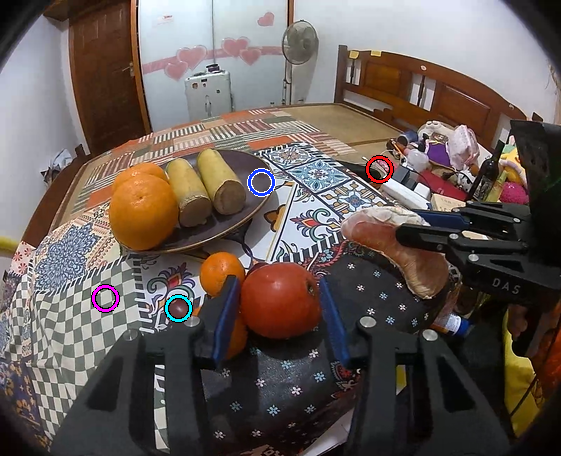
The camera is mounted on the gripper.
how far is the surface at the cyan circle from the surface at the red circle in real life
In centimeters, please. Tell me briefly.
It comes to 75.5 centimetres.

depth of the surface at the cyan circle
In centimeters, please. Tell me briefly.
Looks like 12.9 centimetres.

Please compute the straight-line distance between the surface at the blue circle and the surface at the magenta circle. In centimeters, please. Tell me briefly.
Estimated: 20.4 centimetres.

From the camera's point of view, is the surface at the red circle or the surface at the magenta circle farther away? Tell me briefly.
The surface at the red circle lies farther out.

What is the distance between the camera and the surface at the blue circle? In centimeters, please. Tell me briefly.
It's roughly 23.2 centimetres from the lens.

